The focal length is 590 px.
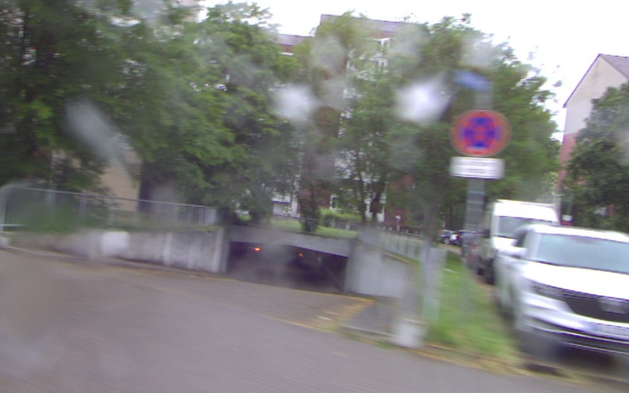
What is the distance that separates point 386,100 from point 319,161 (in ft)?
32.4

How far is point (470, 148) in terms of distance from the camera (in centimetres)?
815

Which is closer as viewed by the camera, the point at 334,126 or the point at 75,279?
the point at 75,279

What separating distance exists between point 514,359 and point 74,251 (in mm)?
9913

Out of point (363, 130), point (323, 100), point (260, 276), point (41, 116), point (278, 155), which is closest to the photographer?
point (41, 116)

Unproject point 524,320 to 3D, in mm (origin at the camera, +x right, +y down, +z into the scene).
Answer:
(2678, 1550, 8092)

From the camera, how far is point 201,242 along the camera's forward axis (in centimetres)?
2186

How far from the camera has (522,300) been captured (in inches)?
322

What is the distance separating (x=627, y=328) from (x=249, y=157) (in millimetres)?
22795

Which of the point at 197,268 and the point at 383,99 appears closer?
the point at 197,268

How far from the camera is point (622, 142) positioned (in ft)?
128

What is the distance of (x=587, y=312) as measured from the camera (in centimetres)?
778

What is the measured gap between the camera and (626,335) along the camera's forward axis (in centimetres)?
744

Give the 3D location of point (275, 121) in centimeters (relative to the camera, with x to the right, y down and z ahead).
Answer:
(-218, -391, 3201)

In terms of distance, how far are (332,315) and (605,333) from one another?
4.35 metres

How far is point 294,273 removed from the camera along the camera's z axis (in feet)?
139

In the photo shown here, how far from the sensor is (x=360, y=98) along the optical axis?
104ft

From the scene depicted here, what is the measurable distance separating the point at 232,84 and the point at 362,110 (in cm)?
691

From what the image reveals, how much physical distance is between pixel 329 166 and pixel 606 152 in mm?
16608

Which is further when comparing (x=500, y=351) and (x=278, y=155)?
(x=278, y=155)

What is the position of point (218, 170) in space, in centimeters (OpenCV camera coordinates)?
(-468, -123, 2815)

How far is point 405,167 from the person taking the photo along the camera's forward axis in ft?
83.1

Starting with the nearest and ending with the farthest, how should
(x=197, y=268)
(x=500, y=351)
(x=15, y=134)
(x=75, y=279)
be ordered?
(x=500, y=351), (x=75, y=279), (x=15, y=134), (x=197, y=268)
